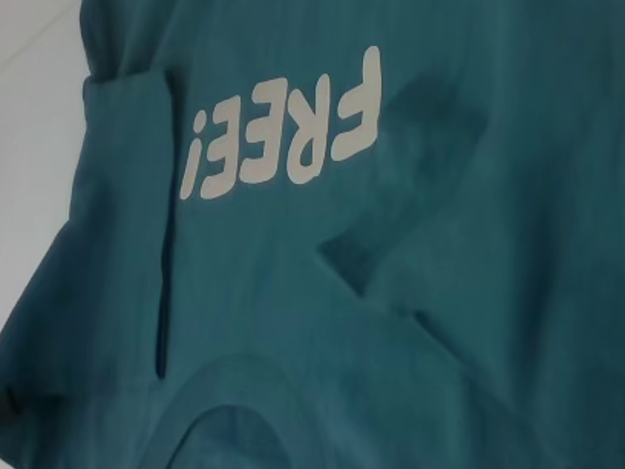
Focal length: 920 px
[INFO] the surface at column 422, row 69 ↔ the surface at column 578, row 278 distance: 12.9 centimeters
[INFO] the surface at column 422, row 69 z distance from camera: 36.9 centimeters
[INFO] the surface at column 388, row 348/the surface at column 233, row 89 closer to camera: The surface at column 388, row 348
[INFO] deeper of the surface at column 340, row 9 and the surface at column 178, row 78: The surface at column 178, row 78
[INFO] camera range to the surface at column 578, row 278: 27.3 centimeters
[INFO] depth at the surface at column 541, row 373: 27.6 centimeters
